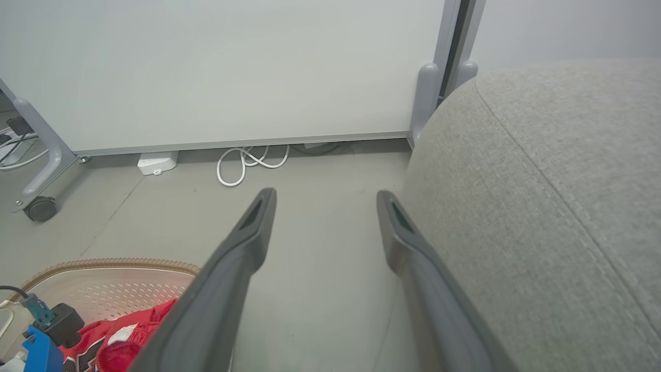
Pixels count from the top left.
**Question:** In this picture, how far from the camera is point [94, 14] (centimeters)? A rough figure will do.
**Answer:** Looks like 44 cm.

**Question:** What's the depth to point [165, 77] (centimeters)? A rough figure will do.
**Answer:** 53 cm.

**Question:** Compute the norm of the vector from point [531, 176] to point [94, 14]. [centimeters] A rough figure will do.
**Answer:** It's about 70 cm.

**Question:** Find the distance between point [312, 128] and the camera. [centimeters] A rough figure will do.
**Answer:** I'd say 62 cm.

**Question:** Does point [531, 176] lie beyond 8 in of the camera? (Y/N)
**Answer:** N

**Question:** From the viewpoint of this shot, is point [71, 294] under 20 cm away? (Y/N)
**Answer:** N

